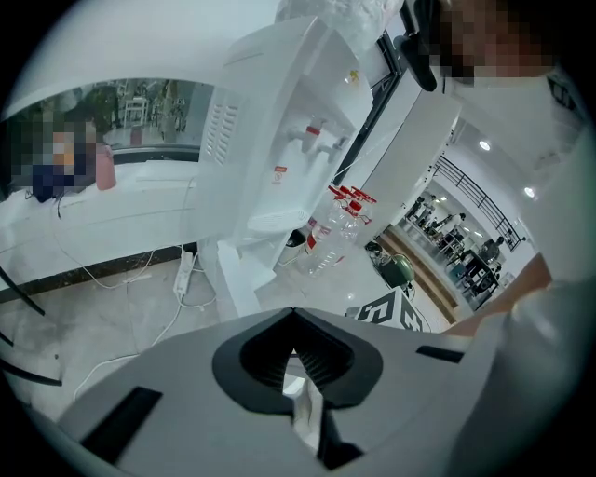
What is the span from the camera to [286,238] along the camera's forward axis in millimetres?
577

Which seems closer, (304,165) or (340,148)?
(340,148)

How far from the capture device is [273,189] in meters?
0.307

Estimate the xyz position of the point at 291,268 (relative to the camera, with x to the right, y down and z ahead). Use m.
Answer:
(-0.034, 0.186, 0.866)

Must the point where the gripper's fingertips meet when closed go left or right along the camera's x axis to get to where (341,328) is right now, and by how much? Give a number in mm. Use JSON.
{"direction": "right", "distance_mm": 19}

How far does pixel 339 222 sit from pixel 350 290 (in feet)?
1.801

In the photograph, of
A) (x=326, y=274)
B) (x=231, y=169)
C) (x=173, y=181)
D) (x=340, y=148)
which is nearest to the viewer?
(x=231, y=169)

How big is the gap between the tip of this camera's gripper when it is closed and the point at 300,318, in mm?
18

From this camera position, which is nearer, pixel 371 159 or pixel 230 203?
pixel 230 203

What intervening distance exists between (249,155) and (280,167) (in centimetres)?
9.9

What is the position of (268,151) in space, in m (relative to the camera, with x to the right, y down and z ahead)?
(-0.043, -0.135, 0.194)

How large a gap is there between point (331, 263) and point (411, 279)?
3.180 feet

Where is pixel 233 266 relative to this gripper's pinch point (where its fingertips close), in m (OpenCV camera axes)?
(-0.135, 0.003, 0.158)

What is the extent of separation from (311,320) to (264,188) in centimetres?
26.9

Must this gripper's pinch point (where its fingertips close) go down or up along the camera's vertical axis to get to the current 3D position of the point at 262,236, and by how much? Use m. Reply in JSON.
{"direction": "up", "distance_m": 0.060}

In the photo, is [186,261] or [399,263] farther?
[399,263]

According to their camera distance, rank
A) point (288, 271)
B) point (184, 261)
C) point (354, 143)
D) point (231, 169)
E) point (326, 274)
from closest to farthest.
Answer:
1. point (231, 169)
2. point (184, 261)
3. point (288, 271)
4. point (326, 274)
5. point (354, 143)

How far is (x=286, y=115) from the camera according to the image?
19.0 cm

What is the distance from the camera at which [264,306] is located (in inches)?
24.42

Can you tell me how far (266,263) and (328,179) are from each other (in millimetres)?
471

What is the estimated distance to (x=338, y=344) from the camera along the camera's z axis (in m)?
0.061

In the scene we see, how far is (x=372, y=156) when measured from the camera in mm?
1233

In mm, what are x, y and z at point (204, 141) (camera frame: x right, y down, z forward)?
(-239, -255, 284)

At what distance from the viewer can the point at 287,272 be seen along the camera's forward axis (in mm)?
832

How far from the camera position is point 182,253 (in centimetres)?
53.0

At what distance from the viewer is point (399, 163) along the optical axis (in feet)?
3.543

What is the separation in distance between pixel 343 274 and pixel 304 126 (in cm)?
101.9
